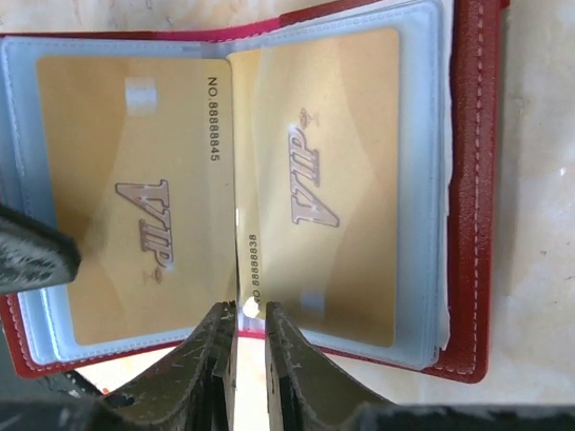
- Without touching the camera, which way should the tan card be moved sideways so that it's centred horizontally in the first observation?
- right
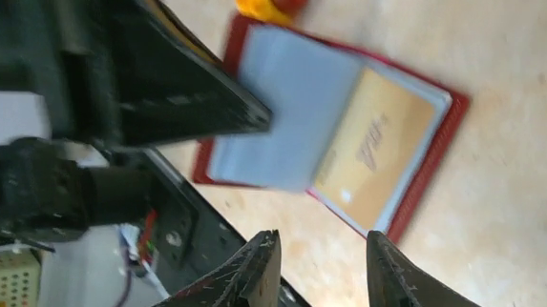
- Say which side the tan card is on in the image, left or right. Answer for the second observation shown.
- right
